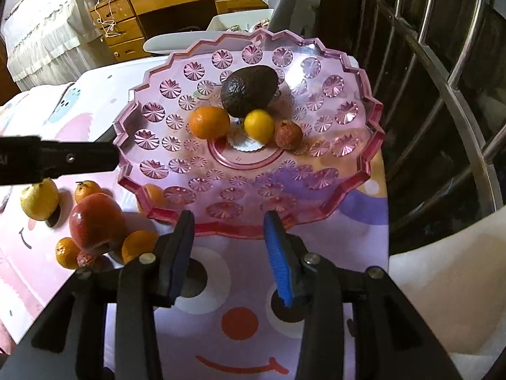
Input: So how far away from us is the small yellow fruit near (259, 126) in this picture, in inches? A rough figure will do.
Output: 9 in
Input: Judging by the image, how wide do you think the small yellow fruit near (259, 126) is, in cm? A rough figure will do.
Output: 3 cm
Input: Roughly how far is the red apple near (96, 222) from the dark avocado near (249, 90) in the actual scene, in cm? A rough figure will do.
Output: 21 cm
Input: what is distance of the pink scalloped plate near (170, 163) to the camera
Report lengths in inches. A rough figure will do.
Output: 9 in
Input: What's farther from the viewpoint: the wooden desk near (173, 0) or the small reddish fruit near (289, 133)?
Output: the wooden desk
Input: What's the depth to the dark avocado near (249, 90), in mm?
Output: 237 mm
